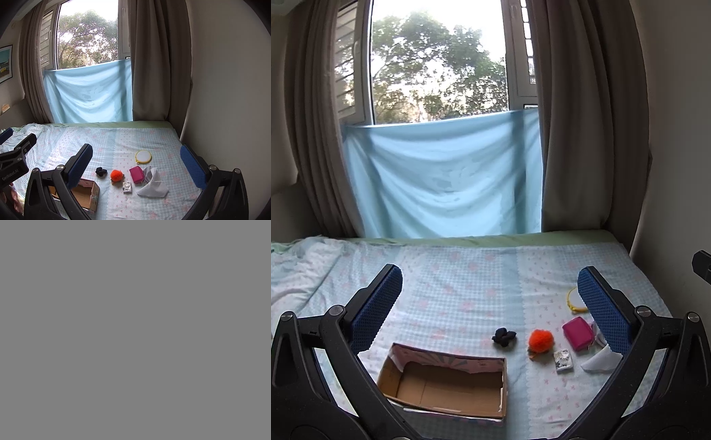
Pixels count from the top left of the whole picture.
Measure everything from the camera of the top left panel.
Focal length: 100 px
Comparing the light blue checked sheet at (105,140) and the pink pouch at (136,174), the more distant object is the light blue checked sheet.
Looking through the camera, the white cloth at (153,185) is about 45.6 centimetres away.
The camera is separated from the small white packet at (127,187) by 49.0 centimetres.
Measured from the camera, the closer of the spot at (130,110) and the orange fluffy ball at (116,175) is the orange fluffy ball at (116,175).
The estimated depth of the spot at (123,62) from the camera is 98.3 centimetres.
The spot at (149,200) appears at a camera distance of 42.7 centimetres.
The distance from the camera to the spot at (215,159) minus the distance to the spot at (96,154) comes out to -19.5 centimetres.
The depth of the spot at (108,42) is 90.7 centimetres.
